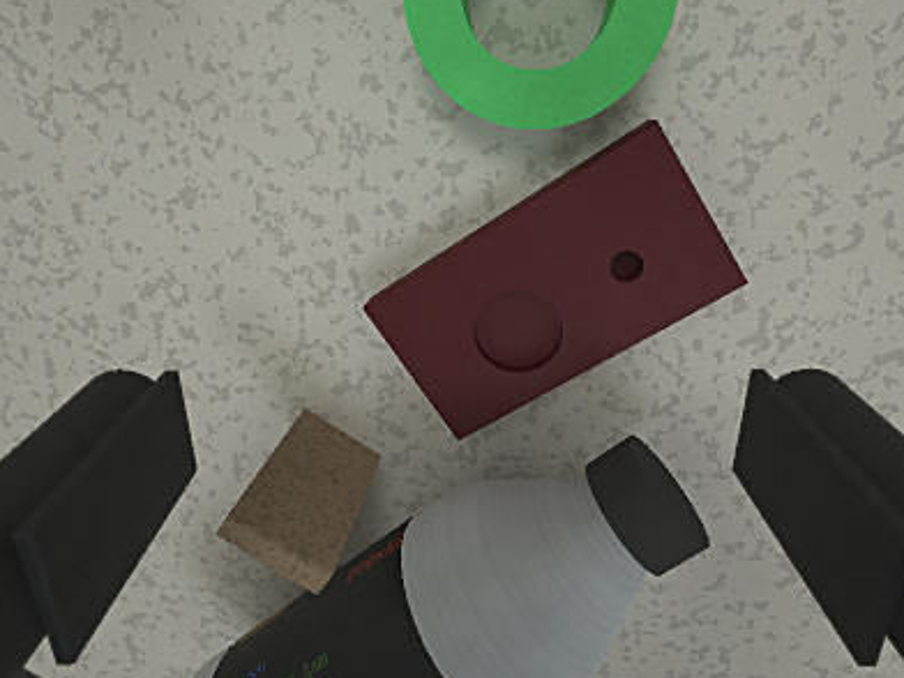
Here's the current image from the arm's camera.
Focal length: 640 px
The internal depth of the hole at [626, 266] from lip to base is 0.8 cm.
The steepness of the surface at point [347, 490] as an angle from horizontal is 90 degrees.
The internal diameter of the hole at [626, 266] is 0.8 cm.
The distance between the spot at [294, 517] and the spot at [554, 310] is 8.1 cm.
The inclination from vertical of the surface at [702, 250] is 90 degrees.
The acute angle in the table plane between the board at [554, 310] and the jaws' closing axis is 33 degrees.
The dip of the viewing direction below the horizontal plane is 68 degrees.
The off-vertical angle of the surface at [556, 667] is 59 degrees.
